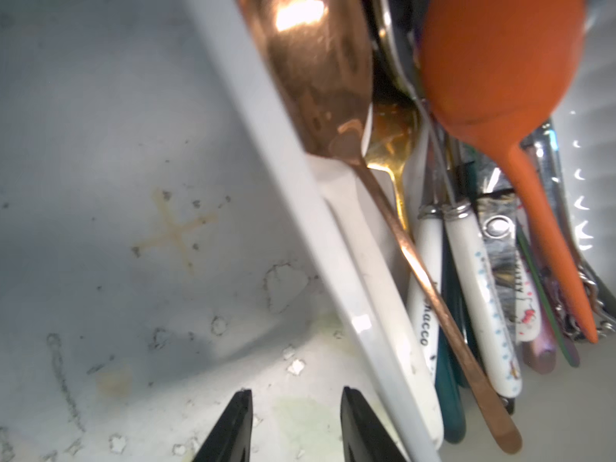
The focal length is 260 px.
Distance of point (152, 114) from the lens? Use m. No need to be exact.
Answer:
0.09 meters, roughly.
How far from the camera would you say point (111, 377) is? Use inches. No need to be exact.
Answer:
Around 4 inches.
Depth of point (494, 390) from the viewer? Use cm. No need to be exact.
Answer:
The camera is 11 centimeters from point (494, 390).
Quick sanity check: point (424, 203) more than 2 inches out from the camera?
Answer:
yes
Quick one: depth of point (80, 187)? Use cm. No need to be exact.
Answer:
It's 9 centimeters away.
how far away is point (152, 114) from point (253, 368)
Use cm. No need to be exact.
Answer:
Roughly 10 centimeters.
